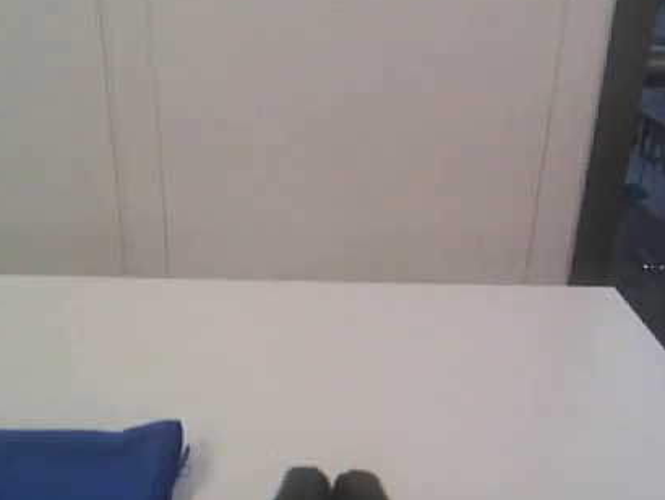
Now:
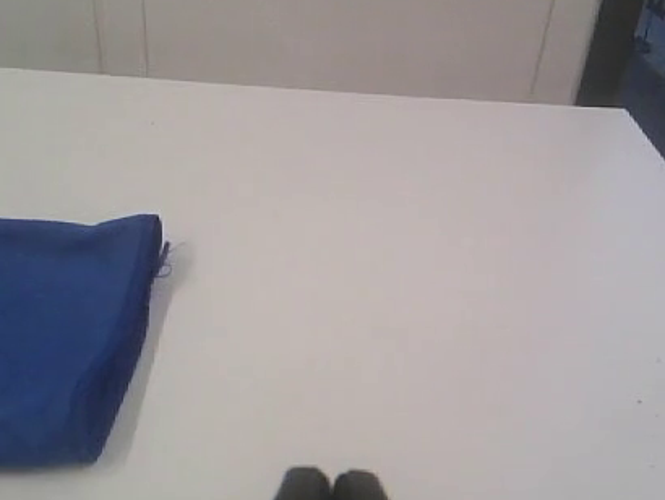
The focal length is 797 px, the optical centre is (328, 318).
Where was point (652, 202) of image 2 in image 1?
[647, 370]
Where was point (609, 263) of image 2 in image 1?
[608, 437]
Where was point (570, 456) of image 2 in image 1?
out of view
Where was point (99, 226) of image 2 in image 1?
[126, 433]
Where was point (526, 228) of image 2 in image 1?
[527, 404]
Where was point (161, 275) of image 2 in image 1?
[182, 476]
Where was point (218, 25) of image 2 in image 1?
[233, 218]
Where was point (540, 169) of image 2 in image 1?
[538, 343]
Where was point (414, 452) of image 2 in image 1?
out of view
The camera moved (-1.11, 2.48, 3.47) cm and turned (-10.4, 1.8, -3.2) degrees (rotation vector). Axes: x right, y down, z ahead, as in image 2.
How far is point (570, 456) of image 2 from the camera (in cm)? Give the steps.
Same point in image 1: out of view, so can't triangulate
Depth ≈ 36.3 cm
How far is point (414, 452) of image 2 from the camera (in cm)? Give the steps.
Same point in image 1: out of view, so can't triangulate
Depth ≈ 35.8 cm
